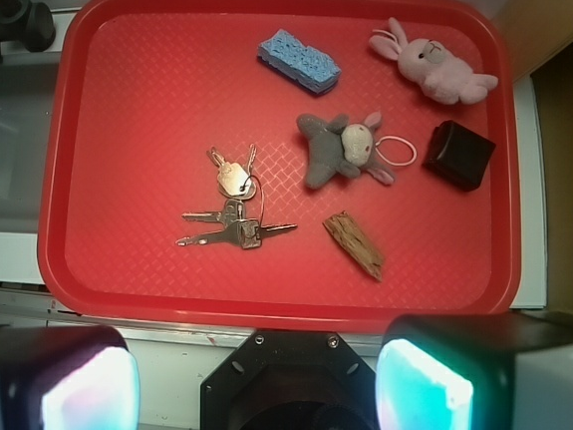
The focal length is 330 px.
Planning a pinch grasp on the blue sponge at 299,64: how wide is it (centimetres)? about 3.2 centimetres
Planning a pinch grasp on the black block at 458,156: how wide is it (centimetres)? about 5.0 centimetres
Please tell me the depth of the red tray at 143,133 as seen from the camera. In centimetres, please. about 30.3 centimetres
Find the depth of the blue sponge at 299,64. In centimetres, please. about 28.2 centimetres
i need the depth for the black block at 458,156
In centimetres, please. about 26.3 centimetres
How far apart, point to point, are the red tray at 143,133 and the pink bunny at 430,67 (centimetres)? about 25.8 centimetres
